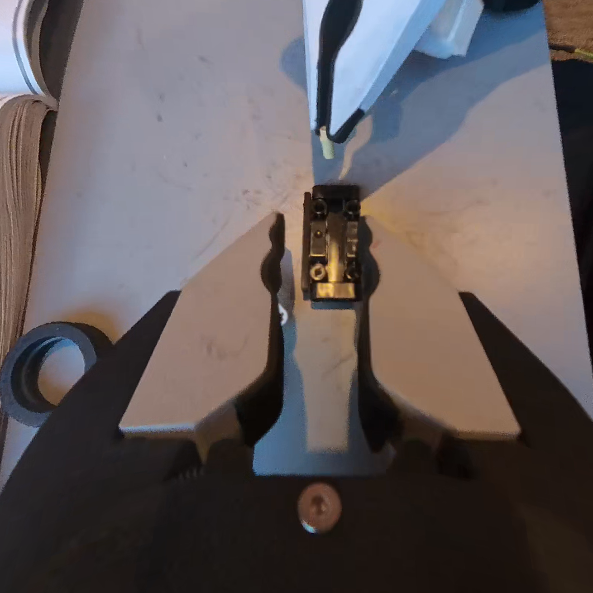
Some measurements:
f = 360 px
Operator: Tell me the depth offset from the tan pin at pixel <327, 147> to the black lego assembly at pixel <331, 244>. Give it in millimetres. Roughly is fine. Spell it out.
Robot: Twenty-four millimetres.
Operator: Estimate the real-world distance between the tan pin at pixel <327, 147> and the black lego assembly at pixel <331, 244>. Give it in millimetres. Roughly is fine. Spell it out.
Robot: Forty-three millimetres.
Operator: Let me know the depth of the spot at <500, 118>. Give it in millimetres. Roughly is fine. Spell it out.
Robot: One hundred seventy-three millimetres.
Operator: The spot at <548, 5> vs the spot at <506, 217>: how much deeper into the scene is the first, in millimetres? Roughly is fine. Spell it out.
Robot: Seven hundred eleven millimetres.
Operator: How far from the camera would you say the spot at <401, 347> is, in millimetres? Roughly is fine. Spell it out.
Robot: Seventy-nine millimetres.
